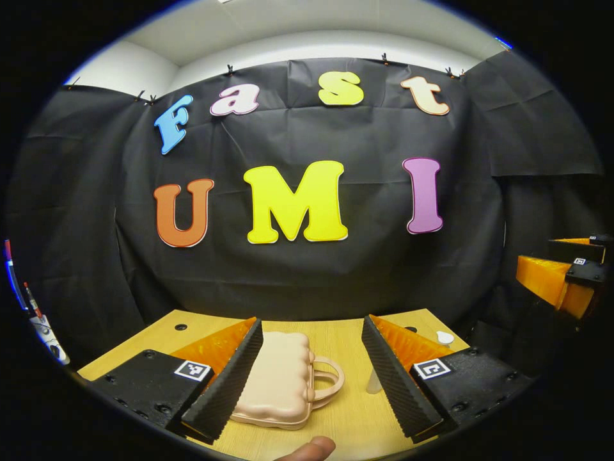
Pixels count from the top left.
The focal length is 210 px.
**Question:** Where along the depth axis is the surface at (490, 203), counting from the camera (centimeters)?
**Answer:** I'd estimate 54.4 cm.

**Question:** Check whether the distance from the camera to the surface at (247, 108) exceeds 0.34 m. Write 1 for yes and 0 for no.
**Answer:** 1

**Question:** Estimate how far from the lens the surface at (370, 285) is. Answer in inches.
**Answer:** That's 25.3 in.

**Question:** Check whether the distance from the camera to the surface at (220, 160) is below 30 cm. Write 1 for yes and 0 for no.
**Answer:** 0

